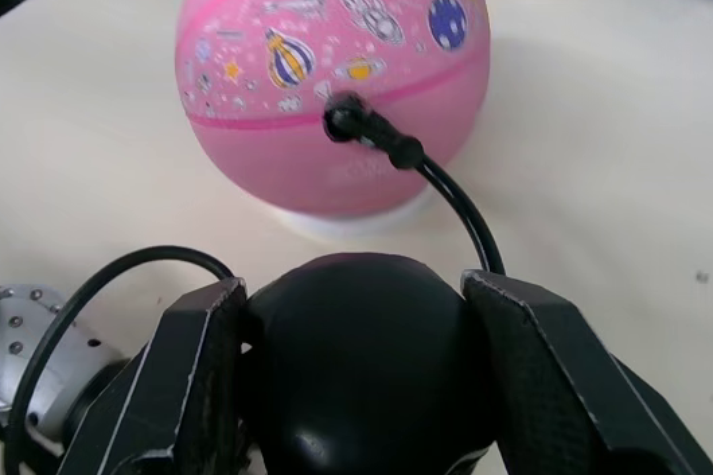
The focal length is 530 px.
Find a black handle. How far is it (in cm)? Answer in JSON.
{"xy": [365, 392], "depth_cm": 7.7}
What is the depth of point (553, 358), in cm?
6.5
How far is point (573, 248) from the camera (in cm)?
29.4
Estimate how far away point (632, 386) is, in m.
0.061
